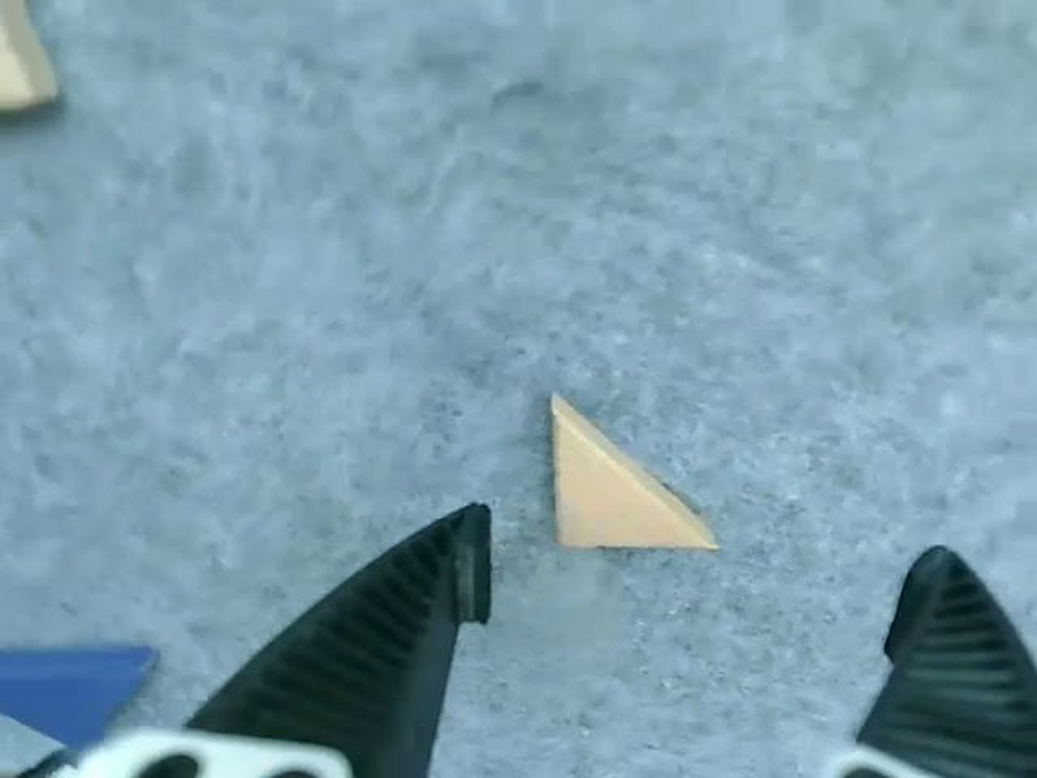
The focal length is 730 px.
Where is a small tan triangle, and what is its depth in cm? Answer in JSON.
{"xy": [614, 488], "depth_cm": 15.6}
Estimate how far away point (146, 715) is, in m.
0.206
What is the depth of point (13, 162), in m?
0.141
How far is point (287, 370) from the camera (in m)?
0.156
